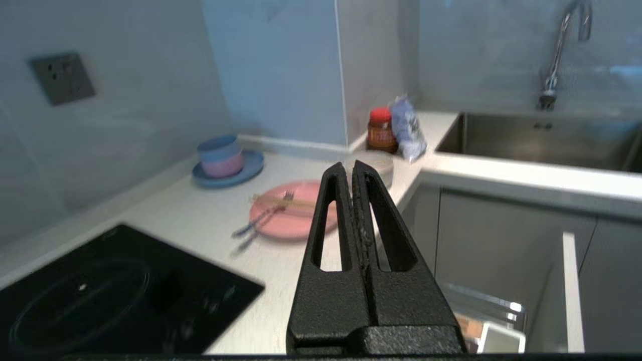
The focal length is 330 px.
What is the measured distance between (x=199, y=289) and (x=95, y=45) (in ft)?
1.832

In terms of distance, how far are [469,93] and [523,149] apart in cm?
29.6

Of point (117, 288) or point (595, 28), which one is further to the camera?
point (595, 28)

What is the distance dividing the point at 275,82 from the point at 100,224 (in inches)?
21.57

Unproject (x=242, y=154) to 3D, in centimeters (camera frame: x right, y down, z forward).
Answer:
(-21.9, -8.9, 92.6)

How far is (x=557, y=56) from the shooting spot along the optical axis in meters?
0.984

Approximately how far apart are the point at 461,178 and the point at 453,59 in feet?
2.141

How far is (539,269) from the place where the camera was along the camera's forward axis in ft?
2.555

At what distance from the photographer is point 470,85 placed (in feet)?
3.937

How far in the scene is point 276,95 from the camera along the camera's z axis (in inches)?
35.70

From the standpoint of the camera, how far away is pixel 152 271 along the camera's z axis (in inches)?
22.37

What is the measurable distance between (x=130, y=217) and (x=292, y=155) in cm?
45.1

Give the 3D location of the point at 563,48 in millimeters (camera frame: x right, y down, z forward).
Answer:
(758, -424, 989)

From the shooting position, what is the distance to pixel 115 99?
0.726m

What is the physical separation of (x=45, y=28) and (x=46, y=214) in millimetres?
357

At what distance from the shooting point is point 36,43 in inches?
23.32

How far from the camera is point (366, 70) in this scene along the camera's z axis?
0.873 metres

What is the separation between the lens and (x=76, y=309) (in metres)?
0.509

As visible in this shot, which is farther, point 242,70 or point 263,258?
point 242,70

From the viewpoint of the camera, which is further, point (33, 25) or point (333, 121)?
point (333, 121)

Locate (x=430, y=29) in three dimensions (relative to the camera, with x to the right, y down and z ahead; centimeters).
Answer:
(41.1, -57.7, 118.8)
